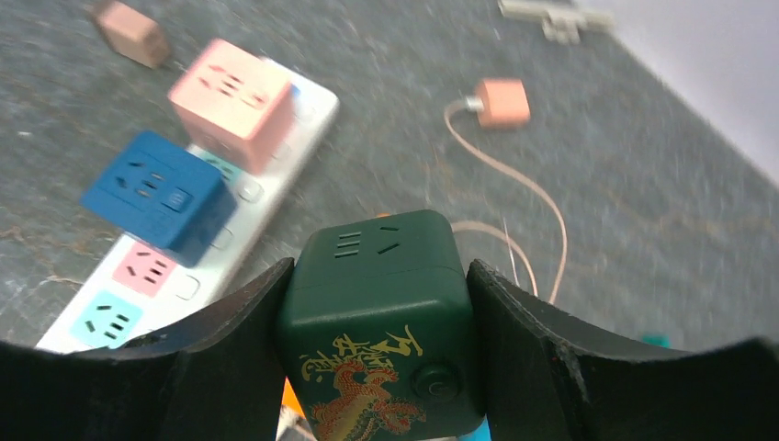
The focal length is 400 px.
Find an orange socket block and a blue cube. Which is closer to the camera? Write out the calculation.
Orange socket block: pixel (231, 96), depth ≈ 26.2 cm
Blue cube: pixel (161, 195), depth ≈ 23.5 cm
Comparison: 23.5 < 26.2
Closer: blue cube
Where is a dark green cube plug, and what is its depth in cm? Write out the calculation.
Pixel: (377, 342)
Opposite edges: (278, 351), (473, 316)
Span in the image = sqrt((473 - 278)^2 + (351 - 316)^2) = 198 px
True span ≈ 5.4 cm
Depth = focal length * true span / span in the image = 400 * 5.4 / 198 = 10.9 cm
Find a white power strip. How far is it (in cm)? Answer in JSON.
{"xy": [122, 308], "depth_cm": 26.6}
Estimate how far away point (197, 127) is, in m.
0.275
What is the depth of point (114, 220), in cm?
22.6
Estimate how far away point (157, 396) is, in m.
0.056
